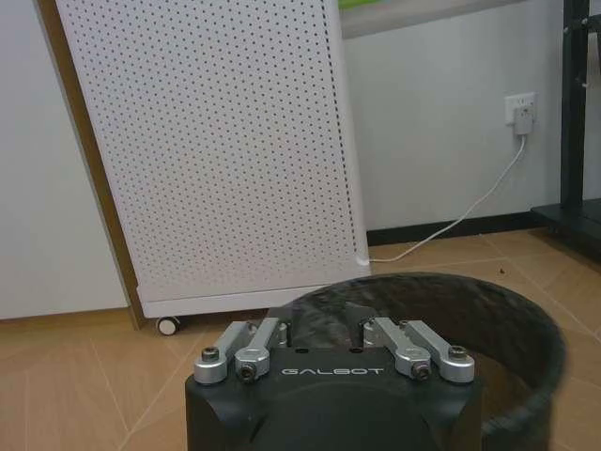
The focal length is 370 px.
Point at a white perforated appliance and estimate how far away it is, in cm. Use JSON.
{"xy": [218, 101], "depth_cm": 73.6}
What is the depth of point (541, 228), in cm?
120.6
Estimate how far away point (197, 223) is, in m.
0.815
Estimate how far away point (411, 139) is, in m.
1.207
